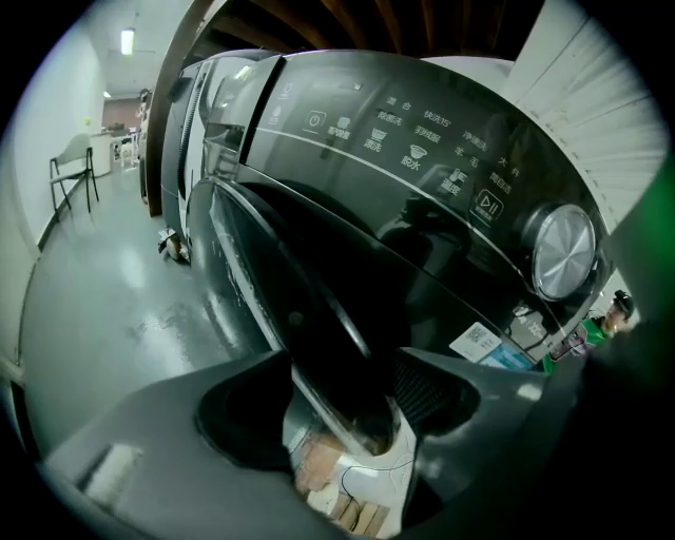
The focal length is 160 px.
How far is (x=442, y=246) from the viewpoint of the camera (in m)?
0.091

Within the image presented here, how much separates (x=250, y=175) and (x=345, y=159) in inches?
4.41

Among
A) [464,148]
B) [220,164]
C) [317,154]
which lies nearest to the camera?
[464,148]

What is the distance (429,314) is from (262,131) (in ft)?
0.735

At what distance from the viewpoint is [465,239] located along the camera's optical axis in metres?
0.083

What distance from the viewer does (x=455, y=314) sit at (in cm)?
10.2

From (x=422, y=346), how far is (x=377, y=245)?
97 mm

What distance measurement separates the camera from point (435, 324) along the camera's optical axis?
112mm

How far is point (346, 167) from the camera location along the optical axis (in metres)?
0.098

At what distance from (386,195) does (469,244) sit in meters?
0.061

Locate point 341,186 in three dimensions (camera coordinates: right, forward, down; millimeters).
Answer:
(1, 105, -60)

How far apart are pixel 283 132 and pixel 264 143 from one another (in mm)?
27

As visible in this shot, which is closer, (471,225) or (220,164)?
(471,225)

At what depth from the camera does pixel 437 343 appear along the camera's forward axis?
0.116 meters

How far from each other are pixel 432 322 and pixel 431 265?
48 millimetres

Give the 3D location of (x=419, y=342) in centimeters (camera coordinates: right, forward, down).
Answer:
(6.9, 12.3, 6.2)

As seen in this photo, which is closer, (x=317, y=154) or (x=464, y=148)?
(x=464, y=148)

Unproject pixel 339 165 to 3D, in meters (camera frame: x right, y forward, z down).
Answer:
(0.000, 0.100, -0.075)

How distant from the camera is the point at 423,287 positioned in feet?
0.348

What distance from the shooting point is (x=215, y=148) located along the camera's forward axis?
16.8cm

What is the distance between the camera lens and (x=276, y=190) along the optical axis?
0.132 meters

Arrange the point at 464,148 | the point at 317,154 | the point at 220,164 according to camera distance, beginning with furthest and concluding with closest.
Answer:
the point at 220,164 → the point at 317,154 → the point at 464,148
